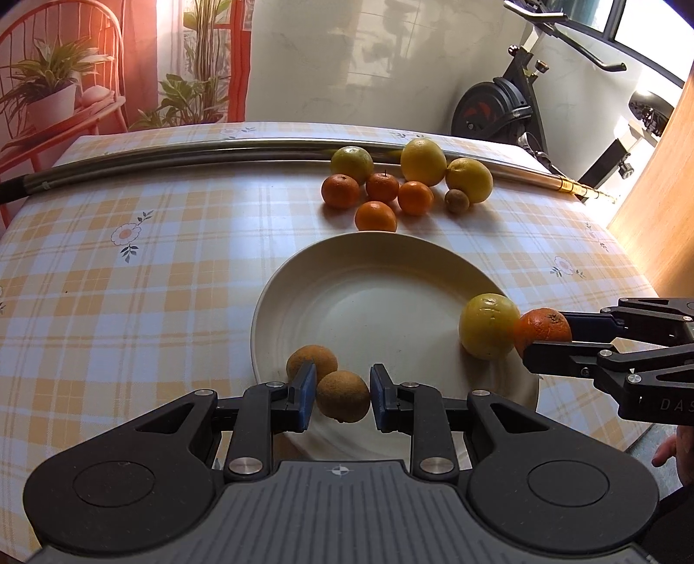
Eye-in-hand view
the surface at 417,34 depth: 109.3 cm.
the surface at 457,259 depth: 26.0 cm.
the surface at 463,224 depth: 34.5 cm.
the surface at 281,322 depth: 20.9 cm.
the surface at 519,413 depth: 7.7 cm.
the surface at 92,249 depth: 23.4 cm.
